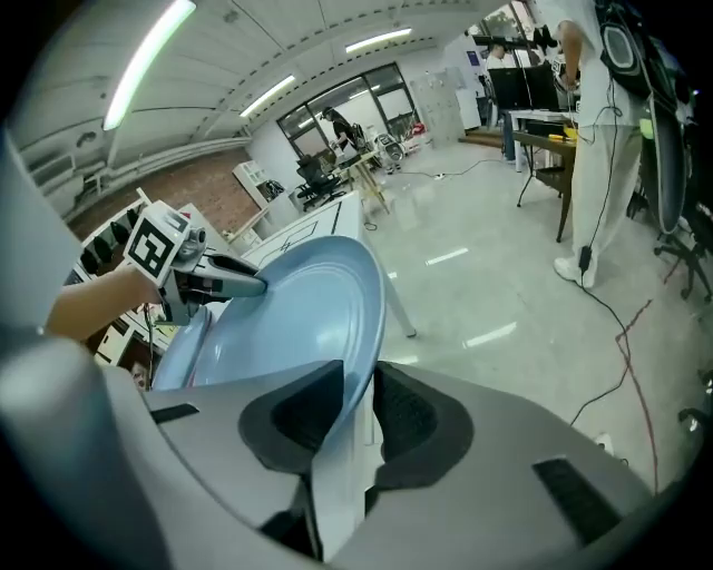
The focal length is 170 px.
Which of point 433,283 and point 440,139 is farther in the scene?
point 440,139

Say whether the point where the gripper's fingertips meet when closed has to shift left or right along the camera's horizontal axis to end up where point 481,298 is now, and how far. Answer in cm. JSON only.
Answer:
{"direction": "right", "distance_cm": 71.6}

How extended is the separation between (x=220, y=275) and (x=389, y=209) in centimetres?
216.1

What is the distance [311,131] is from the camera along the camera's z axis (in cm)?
367.6

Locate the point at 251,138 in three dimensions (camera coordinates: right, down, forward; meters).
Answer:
(-2.870, -3.758, 3.295)

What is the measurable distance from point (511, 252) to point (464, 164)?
6.979 ft

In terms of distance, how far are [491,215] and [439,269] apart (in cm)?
77.4

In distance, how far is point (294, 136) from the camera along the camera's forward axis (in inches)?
145.96

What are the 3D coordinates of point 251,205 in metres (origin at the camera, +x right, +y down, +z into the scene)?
(-2.582, -1.768, 3.498)

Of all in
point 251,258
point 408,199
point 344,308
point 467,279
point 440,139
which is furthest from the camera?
point 440,139

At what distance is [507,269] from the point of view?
86.0 cm

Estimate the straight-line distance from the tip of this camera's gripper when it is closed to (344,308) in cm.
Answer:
4.3

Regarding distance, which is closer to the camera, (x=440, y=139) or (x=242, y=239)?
(x=242, y=239)

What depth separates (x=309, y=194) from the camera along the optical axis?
429.0cm

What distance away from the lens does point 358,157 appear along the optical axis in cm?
162.5

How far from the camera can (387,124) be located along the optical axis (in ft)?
11.620

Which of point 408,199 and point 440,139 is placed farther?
point 440,139

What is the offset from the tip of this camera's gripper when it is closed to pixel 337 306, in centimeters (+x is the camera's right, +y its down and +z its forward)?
(-1.1, -2.9, 3.6)

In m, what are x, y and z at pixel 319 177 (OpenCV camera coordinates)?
(-0.777, -2.007, 3.023)

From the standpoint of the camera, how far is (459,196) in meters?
1.597

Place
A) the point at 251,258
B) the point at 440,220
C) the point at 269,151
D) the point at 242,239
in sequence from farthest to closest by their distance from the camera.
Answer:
the point at 269,151 → the point at 242,239 → the point at 440,220 → the point at 251,258

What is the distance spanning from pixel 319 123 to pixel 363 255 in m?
5.458

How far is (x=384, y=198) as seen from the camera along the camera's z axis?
7.849ft

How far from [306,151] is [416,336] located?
531.1cm

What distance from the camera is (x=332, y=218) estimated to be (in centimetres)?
35.7

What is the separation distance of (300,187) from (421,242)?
4.266 m

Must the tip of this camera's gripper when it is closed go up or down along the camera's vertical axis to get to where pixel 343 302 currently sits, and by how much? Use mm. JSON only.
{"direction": "up", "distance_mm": 33}
